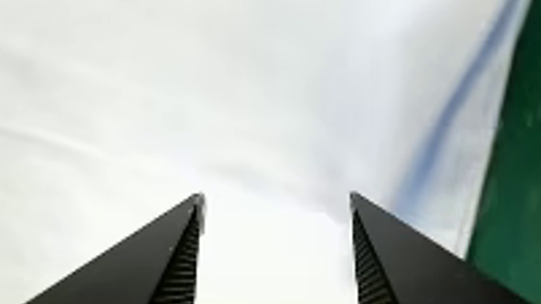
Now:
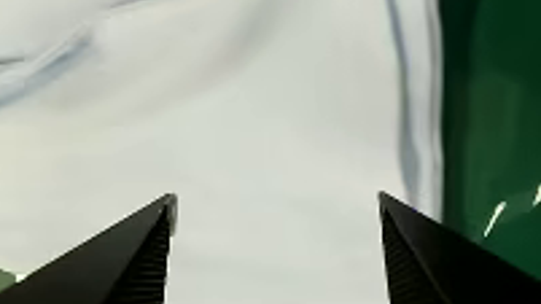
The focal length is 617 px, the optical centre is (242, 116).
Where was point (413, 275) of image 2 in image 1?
on the gripper
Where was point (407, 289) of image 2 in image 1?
on the gripper
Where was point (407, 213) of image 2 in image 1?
on the gripper
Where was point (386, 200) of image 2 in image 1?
on the gripper
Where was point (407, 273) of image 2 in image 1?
on the gripper
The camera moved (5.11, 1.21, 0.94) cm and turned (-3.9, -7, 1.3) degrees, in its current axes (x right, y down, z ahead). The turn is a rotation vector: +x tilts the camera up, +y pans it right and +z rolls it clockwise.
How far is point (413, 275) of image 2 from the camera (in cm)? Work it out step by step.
In image 1: it moves with the camera, so can't triangulate
Depth ≈ 13.6 cm
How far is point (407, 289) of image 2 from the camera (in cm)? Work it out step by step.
In image 1: it moves with the camera, so can't triangulate
Depth ≈ 14.1 cm
